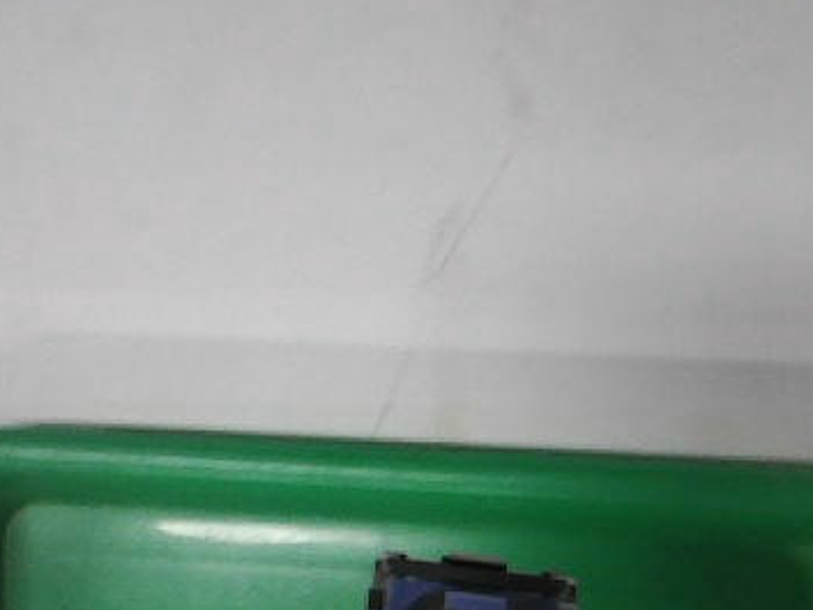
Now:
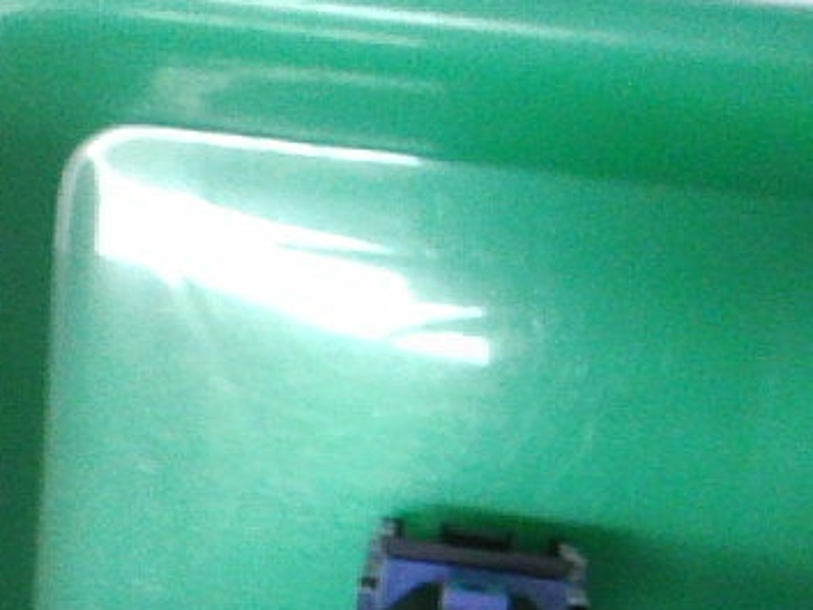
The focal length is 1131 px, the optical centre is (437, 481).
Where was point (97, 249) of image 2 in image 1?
[30, 558]
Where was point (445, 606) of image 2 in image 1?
moved
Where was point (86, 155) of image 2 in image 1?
[22, 509]
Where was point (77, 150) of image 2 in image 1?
[16, 507]
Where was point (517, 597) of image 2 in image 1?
moved
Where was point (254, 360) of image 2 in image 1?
out of view
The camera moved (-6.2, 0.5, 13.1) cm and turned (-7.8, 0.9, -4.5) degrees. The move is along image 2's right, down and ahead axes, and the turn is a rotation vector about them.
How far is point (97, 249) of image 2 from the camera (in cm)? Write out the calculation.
Match in image 1: (30, 558)
Lens distortion: small
With the camera's turn undone = (30, 558) rotated by (7.8, -0.9, 4.5) degrees = (10, 371)
Shift in y = 371 - 249 = 122 px
Pixels from centre = 371 - 481 = -110 px
Depth = (focal length * move down - pixels from centre * move ahead) / shift = (1131 * 0.5 - (-110) * 13.1) / 122 = (565.5 - (-1441)) / 122 = 2006.5 / 122 = 16.4 cm
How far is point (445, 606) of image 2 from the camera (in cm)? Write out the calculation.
Match in image 1: it moved, so can't triangulate
Depth by eye: about 14.1 cm
